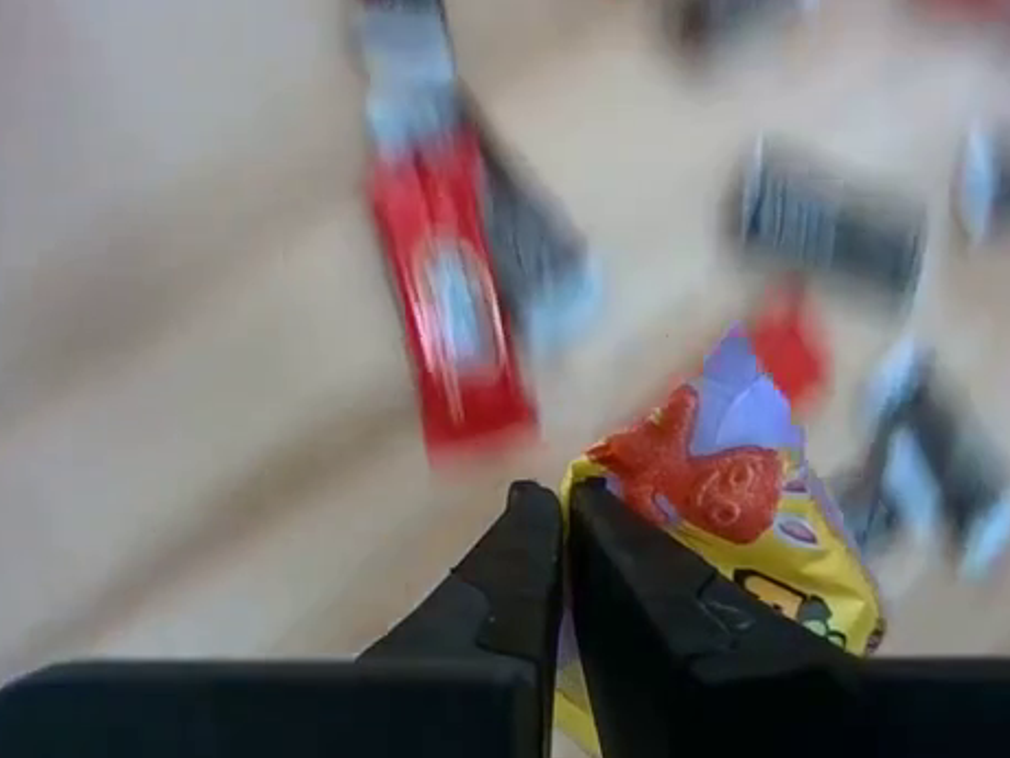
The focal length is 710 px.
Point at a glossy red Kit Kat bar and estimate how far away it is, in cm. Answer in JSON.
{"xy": [476, 404], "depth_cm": 22.2}
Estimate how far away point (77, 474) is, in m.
0.207
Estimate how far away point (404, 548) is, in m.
0.225
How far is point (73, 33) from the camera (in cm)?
21.3
